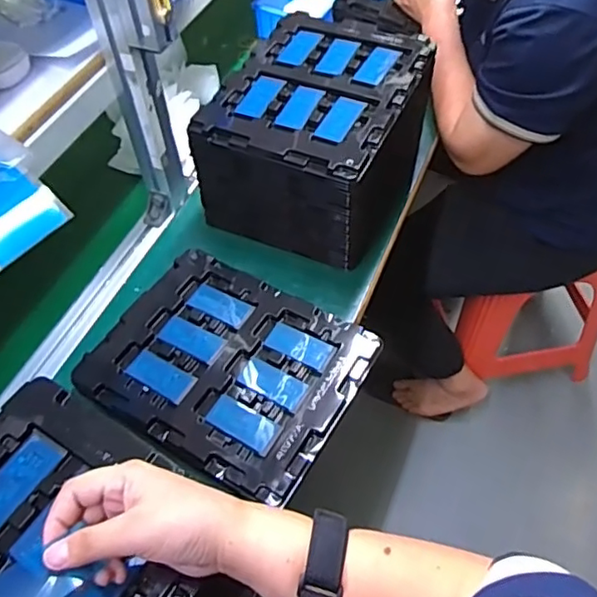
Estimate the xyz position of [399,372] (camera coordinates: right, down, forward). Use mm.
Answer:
(256, 189, 1483)

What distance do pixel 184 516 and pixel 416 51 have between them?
0.638 meters

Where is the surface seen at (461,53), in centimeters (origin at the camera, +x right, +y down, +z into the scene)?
(25.5, -38.2, 91.3)

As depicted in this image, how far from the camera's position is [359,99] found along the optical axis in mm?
721

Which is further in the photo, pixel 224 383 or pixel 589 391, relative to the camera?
pixel 589 391

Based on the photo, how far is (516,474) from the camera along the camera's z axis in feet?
4.640

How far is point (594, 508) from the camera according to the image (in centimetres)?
136.5

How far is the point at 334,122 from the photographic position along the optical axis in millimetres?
691

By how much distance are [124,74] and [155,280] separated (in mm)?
242

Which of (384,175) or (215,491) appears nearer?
(215,491)

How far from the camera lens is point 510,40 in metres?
0.721

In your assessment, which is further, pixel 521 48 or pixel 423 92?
pixel 423 92

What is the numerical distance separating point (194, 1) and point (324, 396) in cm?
56.6

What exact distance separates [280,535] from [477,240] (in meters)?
0.806

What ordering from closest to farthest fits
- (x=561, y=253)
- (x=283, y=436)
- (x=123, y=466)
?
1. (x=123, y=466)
2. (x=283, y=436)
3. (x=561, y=253)

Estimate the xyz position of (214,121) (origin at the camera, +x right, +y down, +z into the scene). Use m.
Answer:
(-0.099, -0.210, 0.695)

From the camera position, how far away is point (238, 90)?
28.85 inches

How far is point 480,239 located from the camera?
1050mm

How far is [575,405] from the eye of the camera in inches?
56.48

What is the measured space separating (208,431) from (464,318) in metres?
0.832

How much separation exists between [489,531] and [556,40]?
110.8cm

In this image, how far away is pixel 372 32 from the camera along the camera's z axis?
2.578ft

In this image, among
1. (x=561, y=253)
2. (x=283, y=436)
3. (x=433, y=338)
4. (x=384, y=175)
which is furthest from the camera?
(x=433, y=338)
